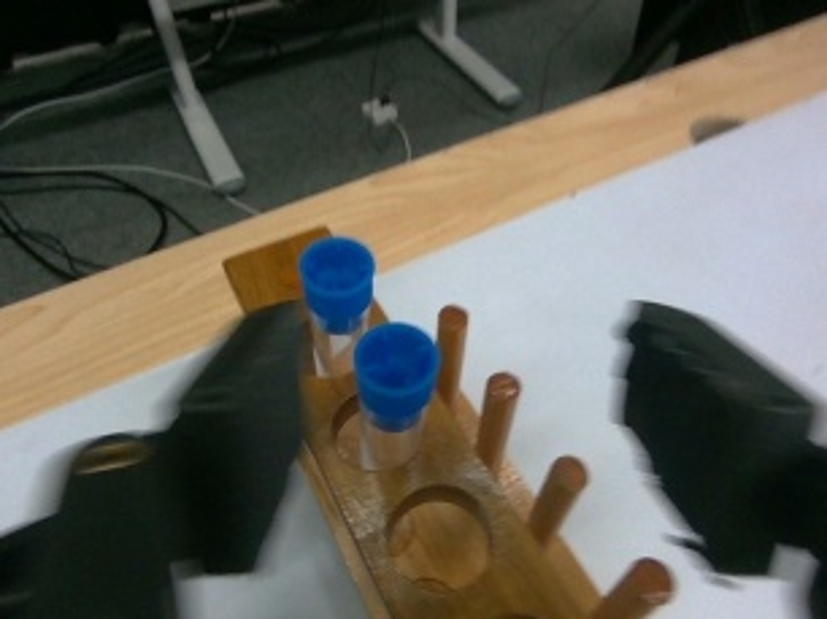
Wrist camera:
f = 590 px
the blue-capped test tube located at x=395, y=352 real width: 1.3 cm.
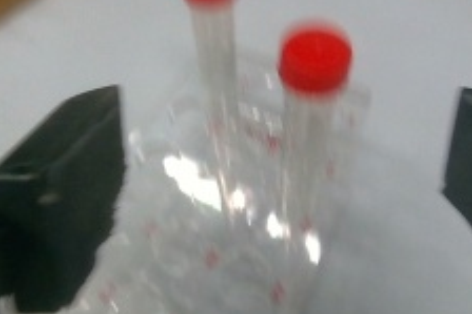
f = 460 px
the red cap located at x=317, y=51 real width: 2.0 cm.
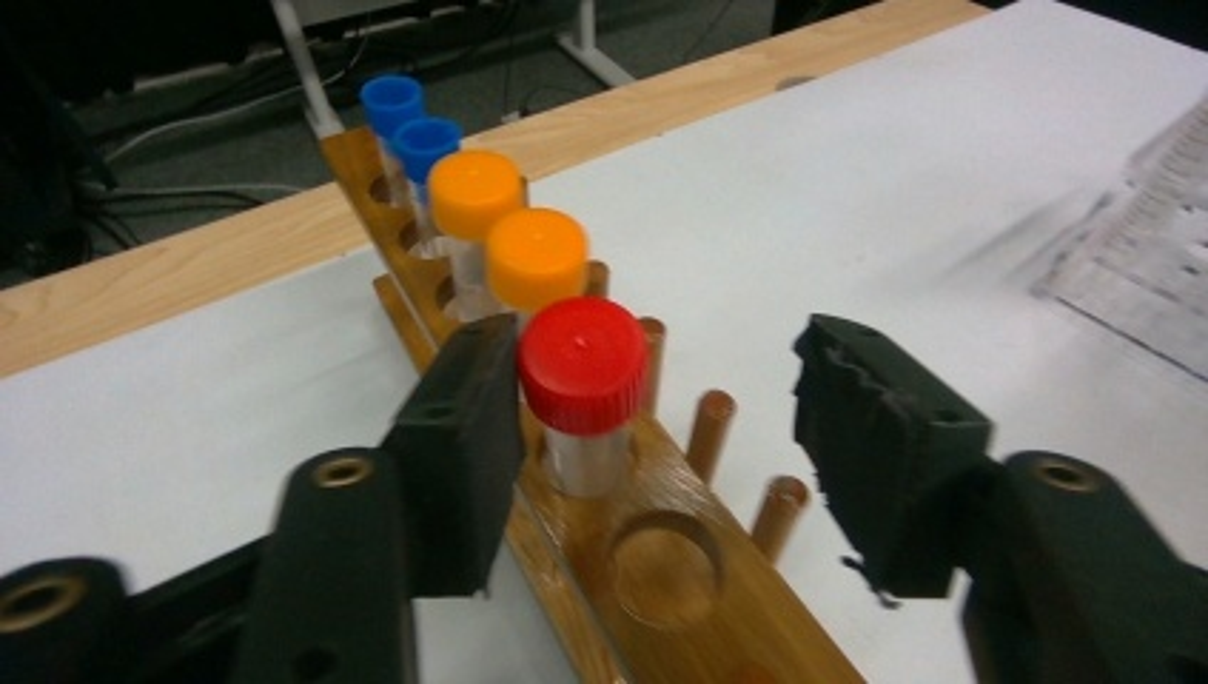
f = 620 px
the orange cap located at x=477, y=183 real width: 2.0 cm.
